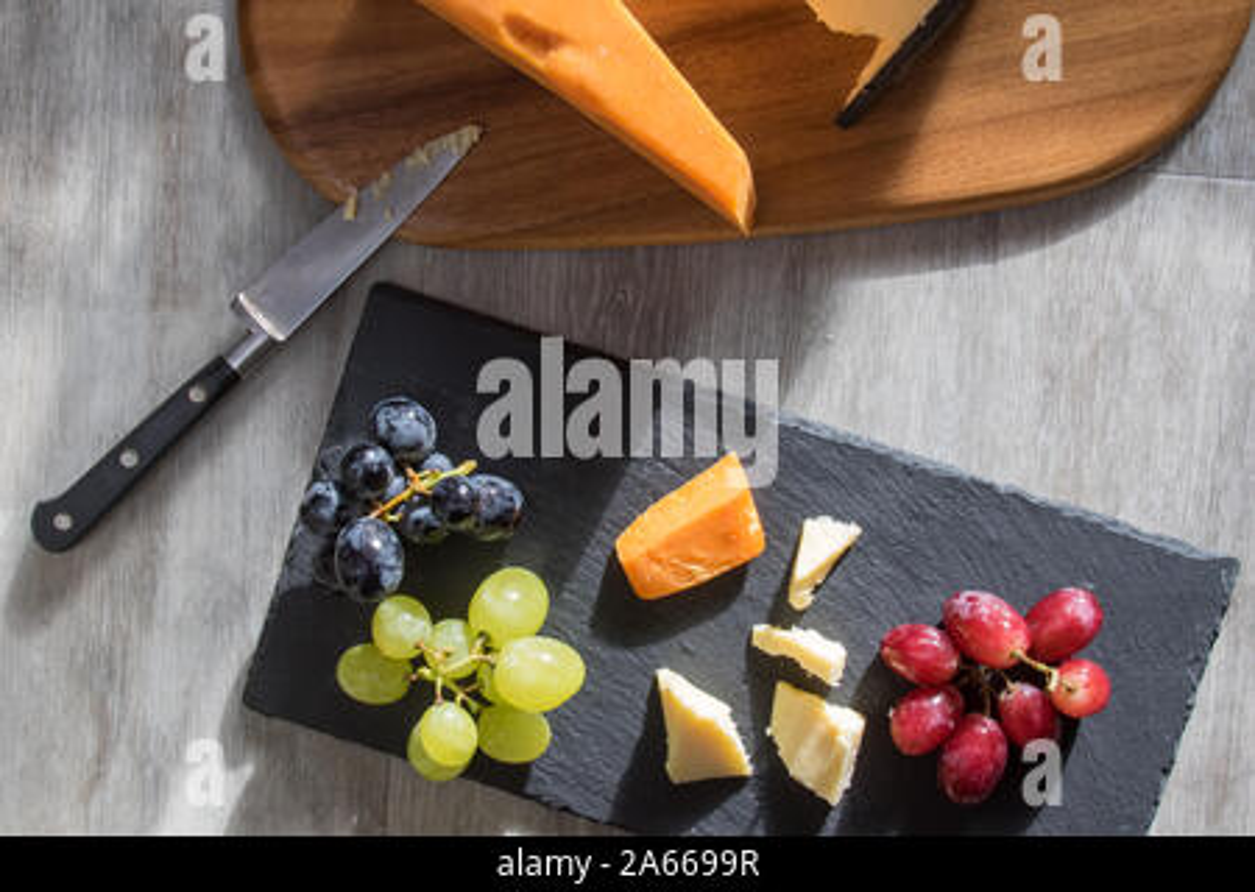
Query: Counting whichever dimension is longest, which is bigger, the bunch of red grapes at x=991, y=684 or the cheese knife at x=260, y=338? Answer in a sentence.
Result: The cheese knife is the bigger object.
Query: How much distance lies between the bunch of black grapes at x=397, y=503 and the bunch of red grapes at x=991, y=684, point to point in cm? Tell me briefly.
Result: 21.1 cm or so.
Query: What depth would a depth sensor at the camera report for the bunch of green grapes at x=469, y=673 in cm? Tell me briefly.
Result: Estimated at 66.4 cm.
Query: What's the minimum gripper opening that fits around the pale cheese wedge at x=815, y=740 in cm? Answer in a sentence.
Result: I'd estimate 3.1 cm.
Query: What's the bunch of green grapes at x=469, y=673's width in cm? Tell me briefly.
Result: roughly 5.9 cm
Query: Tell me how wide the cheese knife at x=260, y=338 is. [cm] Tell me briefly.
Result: Close to 2.1 cm.
